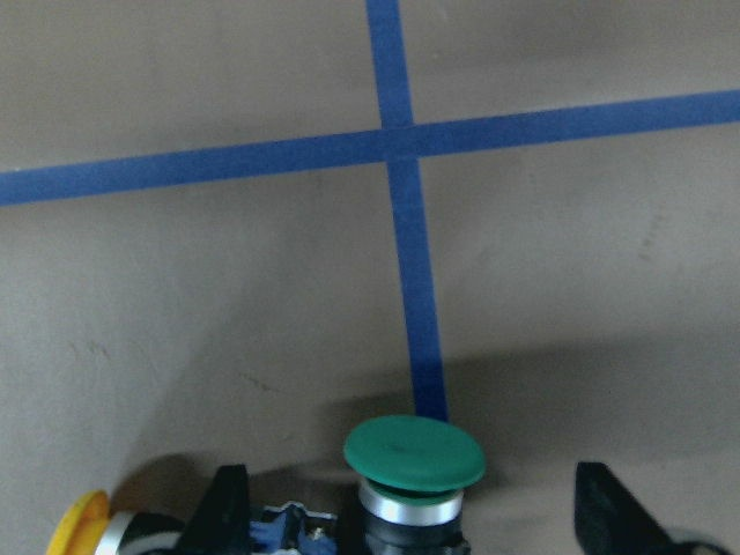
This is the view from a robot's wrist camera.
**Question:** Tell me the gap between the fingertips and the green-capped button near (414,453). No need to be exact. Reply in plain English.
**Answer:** Measured from the fingertips, the green-capped button near (414,453) is 2 cm away.

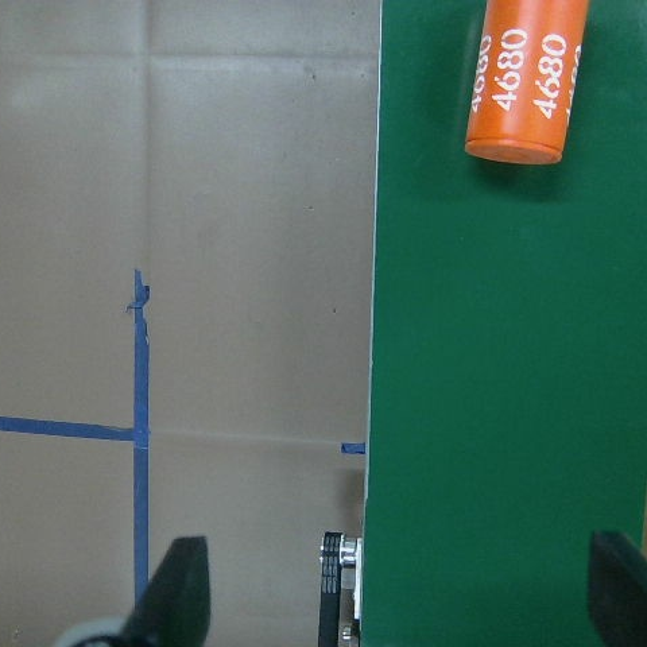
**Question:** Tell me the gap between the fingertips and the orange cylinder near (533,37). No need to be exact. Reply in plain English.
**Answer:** Measured from the fingertips, the orange cylinder near (533,37) is 22 cm away.

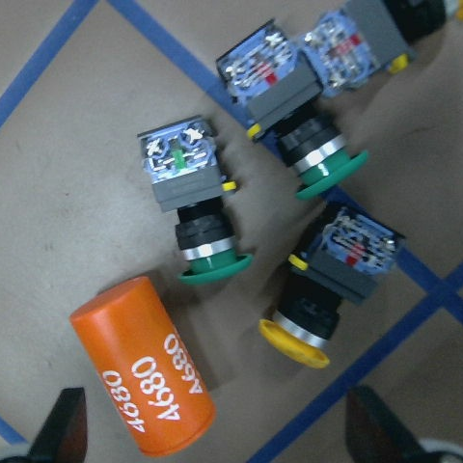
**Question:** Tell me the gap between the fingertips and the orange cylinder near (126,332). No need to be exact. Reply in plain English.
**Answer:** Measured from the fingertips, the orange cylinder near (126,332) is 7 cm away.

